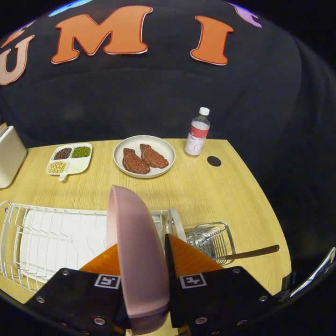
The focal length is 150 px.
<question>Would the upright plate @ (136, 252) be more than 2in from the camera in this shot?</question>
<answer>Yes.</answer>
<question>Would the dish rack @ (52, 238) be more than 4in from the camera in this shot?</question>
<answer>Yes.</answer>
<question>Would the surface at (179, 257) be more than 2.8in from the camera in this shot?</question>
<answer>Yes.</answer>
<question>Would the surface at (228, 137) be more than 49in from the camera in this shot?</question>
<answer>No.</answer>
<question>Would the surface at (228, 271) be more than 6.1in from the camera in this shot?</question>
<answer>No.</answer>
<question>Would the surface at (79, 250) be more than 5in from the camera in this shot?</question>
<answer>Yes.</answer>
